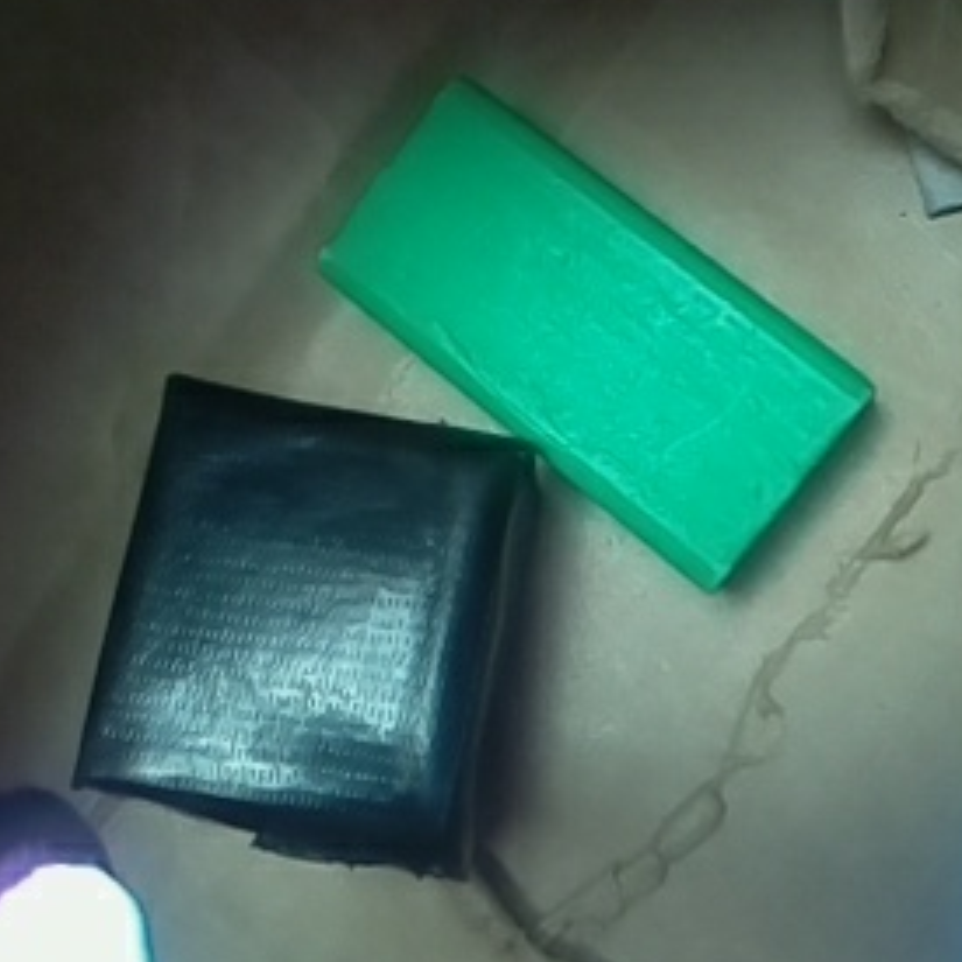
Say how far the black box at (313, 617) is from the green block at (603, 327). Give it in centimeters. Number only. 4.5
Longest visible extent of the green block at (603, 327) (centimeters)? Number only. 6.1
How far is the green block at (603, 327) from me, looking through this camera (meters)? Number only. 0.129
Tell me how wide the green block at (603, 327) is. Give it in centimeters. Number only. 2.9
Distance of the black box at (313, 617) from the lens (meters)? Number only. 0.122
